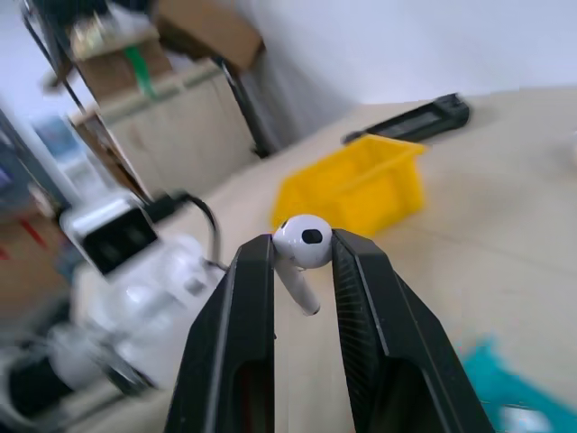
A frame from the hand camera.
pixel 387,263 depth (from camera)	7.5 centimeters
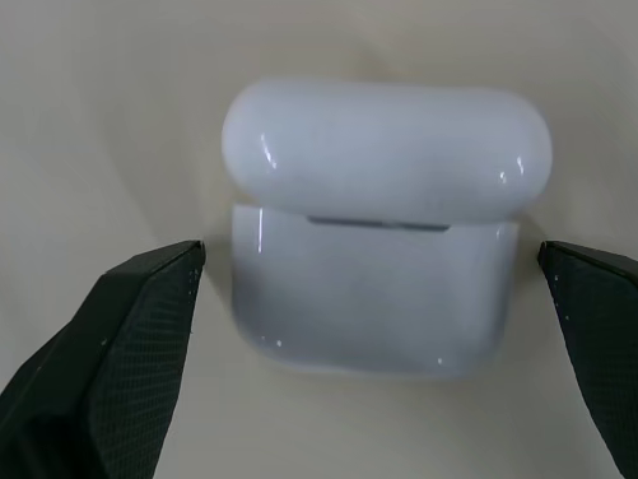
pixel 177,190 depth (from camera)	10.1 centimeters
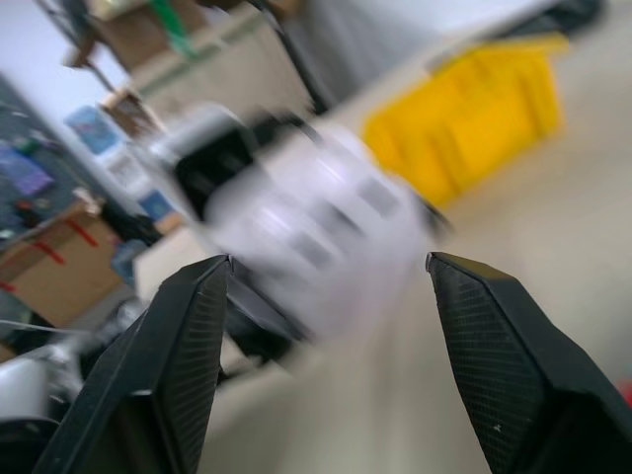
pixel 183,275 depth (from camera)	8.4 centimeters
